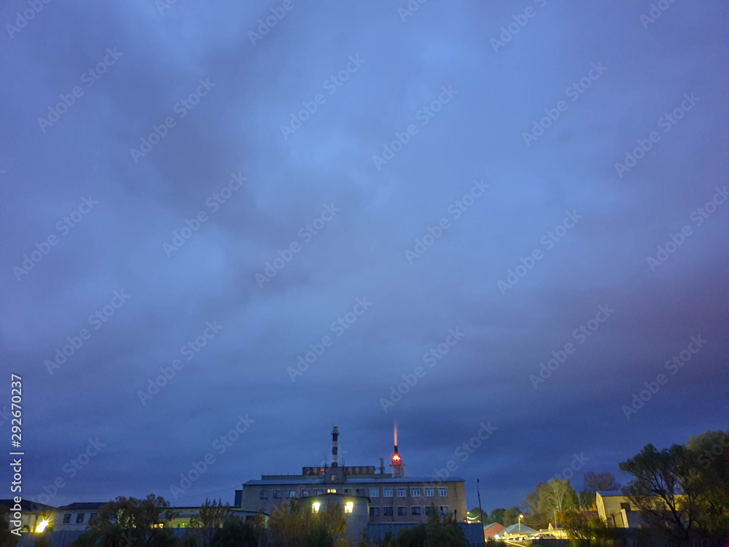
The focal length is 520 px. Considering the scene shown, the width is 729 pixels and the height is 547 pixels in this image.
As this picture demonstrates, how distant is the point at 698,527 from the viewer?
45.0 m

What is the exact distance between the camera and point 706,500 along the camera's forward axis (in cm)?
4509

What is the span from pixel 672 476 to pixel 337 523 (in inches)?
1287

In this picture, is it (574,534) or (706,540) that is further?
(574,534)

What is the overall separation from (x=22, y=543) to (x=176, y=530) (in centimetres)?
1542

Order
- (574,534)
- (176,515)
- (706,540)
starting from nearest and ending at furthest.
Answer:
(706,540)
(574,534)
(176,515)

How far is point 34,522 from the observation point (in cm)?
6869

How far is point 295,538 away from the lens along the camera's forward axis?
39.5 meters

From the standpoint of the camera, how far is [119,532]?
45438 millimetres

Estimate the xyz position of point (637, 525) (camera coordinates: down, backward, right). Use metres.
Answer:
(34.86, -71.69, 37.78)

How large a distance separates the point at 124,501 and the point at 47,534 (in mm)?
18358

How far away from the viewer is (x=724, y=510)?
45375mm

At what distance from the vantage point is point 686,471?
4581cm

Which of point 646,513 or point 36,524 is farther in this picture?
point 36,524

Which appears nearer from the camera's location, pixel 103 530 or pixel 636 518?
pixel 103 530

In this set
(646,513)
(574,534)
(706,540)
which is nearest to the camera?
(706,540)

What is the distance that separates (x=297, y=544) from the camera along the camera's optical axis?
124 feet

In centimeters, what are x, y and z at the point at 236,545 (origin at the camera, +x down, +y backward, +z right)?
(2141, -4084, -1009)

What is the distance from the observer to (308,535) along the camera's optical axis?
39000 millimetres

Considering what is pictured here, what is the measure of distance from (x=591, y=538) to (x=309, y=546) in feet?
105

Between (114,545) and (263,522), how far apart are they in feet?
51.1

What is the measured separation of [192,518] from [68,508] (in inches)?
1341

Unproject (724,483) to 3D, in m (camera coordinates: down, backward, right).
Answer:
(17.88, -44.19, 30.69)
